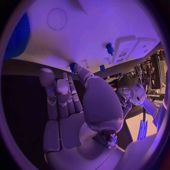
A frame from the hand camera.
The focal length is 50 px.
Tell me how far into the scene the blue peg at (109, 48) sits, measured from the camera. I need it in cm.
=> Approximately 8.0cm.
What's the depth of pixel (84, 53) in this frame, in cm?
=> Approximately 10.0cm.
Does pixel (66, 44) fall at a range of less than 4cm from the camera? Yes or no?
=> No.
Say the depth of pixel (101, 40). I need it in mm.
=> Approximately 70mm.
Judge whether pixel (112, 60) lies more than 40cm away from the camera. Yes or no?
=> No.
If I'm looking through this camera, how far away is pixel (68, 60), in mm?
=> Approximately 108mm.
